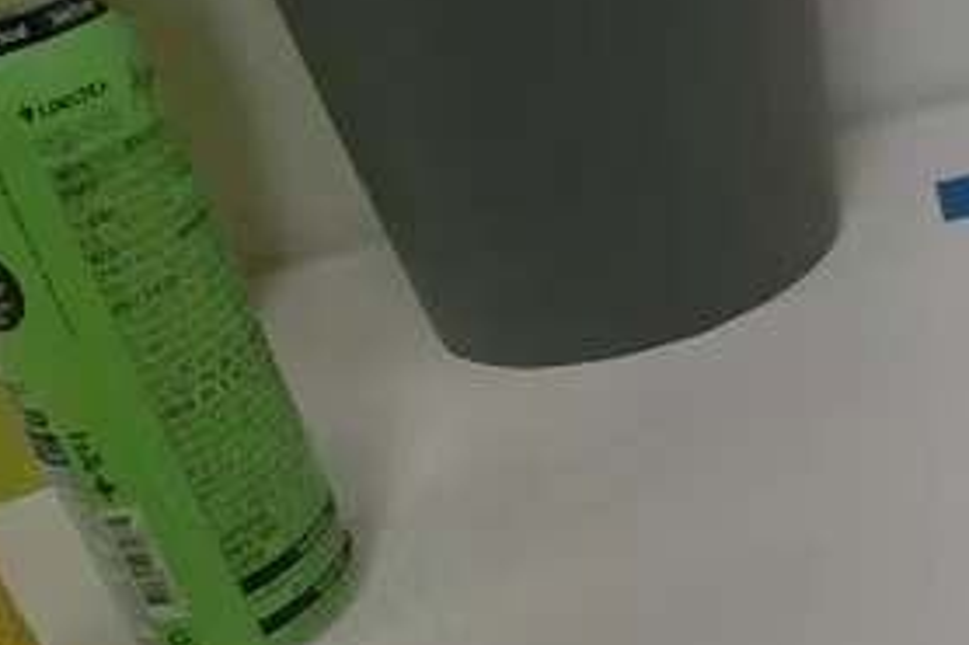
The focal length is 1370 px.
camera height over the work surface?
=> The camera is at 193 mm.
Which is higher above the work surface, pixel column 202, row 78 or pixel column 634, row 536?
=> Pixel column 202, row 78 is higher.
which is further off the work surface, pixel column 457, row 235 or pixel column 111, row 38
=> It's pixel column 111, row 38.
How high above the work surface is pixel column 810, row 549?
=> Its height is 0 mm.
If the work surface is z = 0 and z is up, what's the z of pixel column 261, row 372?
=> Its height is 70 mm.
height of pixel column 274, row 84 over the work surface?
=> It's 80 mm up.
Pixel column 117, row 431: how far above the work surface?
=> It's 76 mm up.
